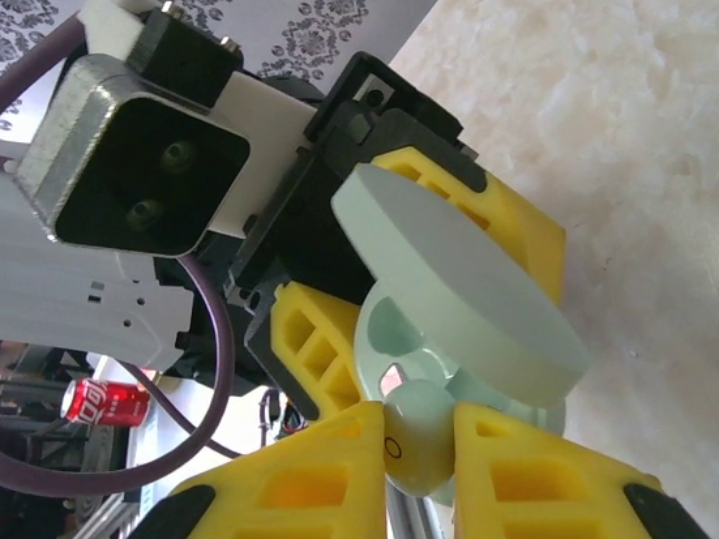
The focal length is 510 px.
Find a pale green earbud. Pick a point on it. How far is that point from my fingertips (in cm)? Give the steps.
Where the fingertips would meet: at (421, 426), depth ~ 9.4 cm
Pale green earbud: at (416, 435), depth ~ 9.2 cm
Forward = object depth - fingertip depth = 9.2 - 9.4 = -0.2 cm
Right of the fingertips ~ -0.1 cm
Down from the fingertips ~ 0.1 cm
Distance = sqrt(forward**2 + right**2 + down**2) = sqrt((-0.2)**2 + (-0.1)**2 + 0.1**2) = 0.2 cm
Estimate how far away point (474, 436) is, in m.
0.076
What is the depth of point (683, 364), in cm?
25.9
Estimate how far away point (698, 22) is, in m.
0.313
